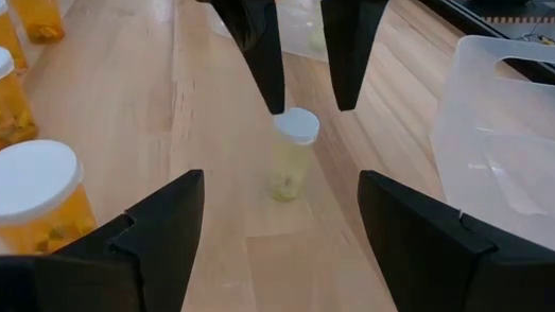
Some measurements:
**Question:** Is the small pale bottle located at (290, 153) on the gripper's right or left side?
[A] right [B] left
**Answer:** A

**Question:** how far forward must the claw go to be level with the small pale bottle located at (290, 153)
[A] 6 centimetres [B] 10 centimetres
**Answer:** B

